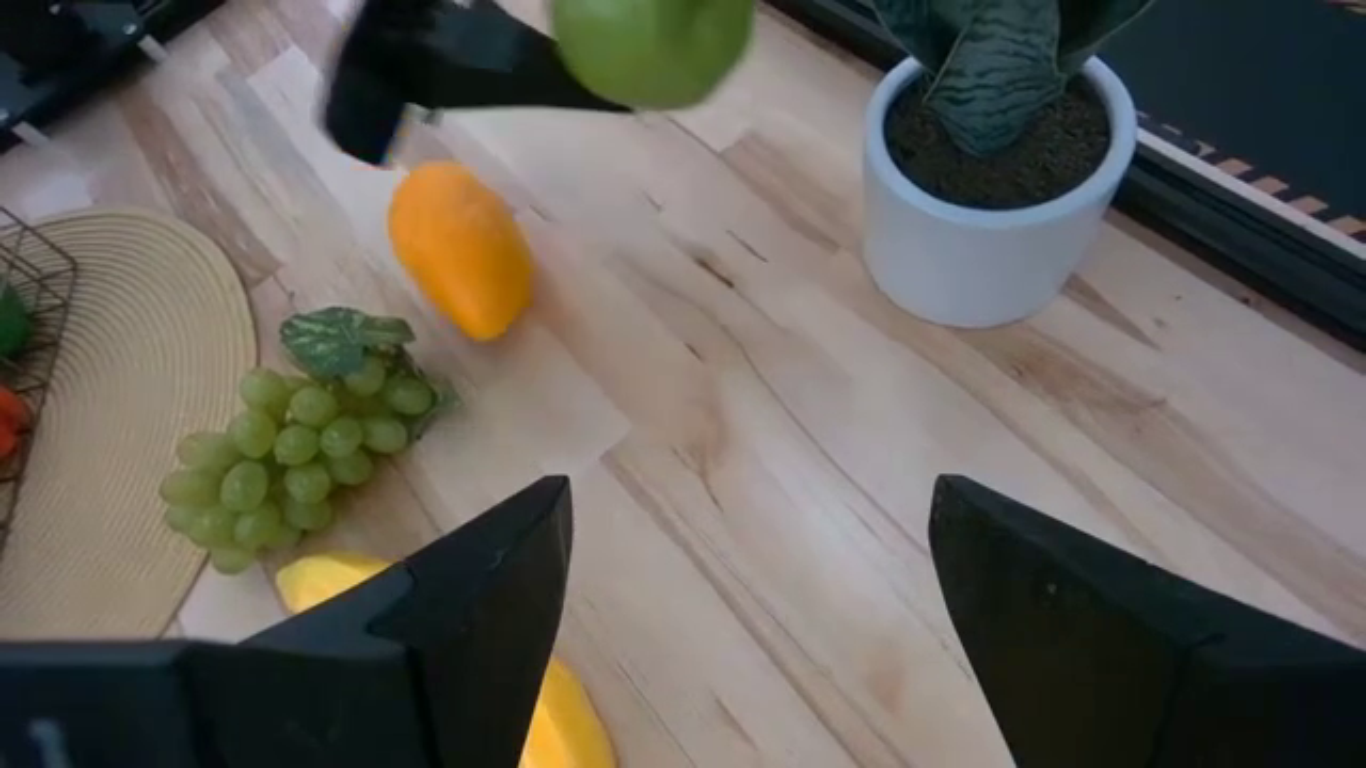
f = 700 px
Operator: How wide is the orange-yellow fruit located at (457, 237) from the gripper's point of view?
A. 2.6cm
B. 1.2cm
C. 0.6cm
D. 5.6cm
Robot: D. 5.6cm
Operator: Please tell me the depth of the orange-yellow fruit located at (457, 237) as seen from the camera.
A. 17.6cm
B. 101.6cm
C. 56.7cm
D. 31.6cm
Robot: D. 31.6cm
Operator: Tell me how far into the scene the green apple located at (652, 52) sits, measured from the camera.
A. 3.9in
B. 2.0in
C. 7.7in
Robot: C. 7.7in
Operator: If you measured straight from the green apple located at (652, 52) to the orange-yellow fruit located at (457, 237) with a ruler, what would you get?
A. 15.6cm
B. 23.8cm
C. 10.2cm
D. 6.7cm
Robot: A. 15.6cm
